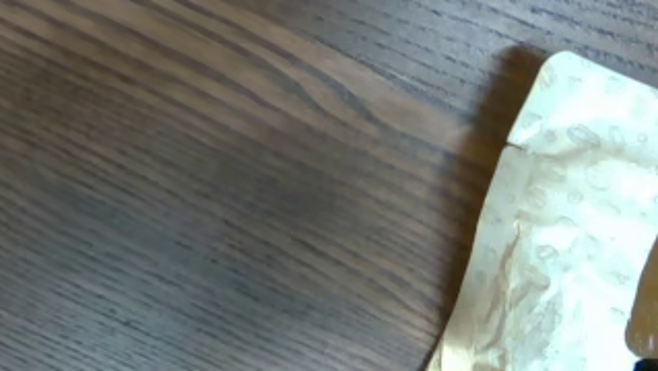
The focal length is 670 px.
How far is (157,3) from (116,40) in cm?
1.6

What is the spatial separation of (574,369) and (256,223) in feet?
0.318

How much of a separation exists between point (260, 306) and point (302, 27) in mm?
88

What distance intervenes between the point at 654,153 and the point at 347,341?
106 mm

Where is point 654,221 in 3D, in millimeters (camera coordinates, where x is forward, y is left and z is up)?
(178, -84, -9)

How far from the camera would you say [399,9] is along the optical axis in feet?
0.631

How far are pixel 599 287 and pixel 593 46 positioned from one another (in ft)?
0.230

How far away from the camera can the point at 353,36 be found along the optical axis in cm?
19.4

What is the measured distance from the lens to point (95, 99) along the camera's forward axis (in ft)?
0.642

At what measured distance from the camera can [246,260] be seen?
0.688 feet

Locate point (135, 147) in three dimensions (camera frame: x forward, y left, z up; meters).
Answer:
(0.200, 0.059, 0.012)

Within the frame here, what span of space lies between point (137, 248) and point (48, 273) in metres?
0.030

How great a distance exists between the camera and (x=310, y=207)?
20.6 cm

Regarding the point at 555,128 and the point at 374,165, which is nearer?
the point at 555,128

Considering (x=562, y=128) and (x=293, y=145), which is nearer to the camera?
(x=562, y=128)

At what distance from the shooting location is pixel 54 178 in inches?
7.92

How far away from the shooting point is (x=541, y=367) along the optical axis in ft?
0.600

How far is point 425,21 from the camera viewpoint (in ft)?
0.635

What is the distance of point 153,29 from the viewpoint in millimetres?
191

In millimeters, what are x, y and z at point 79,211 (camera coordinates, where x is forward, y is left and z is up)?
(204, 78, -8)

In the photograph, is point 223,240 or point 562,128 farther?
point 223,240
